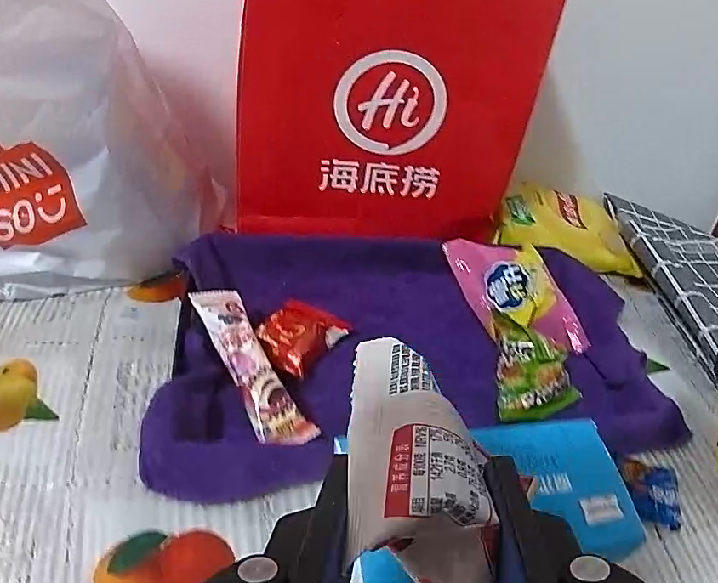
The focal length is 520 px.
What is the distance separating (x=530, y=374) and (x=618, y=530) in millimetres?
131

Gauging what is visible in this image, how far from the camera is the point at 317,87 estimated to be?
0.362 m

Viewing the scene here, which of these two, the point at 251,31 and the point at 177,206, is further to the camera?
the point at 177,206

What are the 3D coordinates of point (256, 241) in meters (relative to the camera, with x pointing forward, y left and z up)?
(0.422, 0.084, 0.041)

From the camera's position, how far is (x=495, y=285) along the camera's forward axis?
38.8 centimetres

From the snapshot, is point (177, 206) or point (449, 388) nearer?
point (449, 388)

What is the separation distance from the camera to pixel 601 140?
557 millimetres

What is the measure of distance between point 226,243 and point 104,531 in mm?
243

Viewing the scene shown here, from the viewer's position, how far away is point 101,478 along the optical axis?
0.275m

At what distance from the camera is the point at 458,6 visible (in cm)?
32.7

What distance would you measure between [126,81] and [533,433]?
35.1 cm

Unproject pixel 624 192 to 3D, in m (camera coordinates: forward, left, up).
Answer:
(0.607, -0.339, 0.135)

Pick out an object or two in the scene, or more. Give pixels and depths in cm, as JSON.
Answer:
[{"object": "fruit-print tablecloth", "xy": [4, 512], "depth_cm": 24.3}, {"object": "blue box", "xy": [573, 487], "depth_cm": 24.0}, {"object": "red paper bag", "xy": [386, 87], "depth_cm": 36.7}, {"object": "white plastic bag", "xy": [21, 139], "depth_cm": 28.5}, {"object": "purple cloth", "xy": [379, 292], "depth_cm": 43.6}]

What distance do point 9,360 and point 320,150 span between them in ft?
0.953

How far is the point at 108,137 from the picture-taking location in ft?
1.037

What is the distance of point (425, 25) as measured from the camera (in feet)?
1.105

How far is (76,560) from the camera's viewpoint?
0.762ft

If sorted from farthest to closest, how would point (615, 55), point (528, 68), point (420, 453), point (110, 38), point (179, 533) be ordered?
point (615, 55)
point (528, 68)
point (110, 38)
point (179, 533)
point (420, 453)
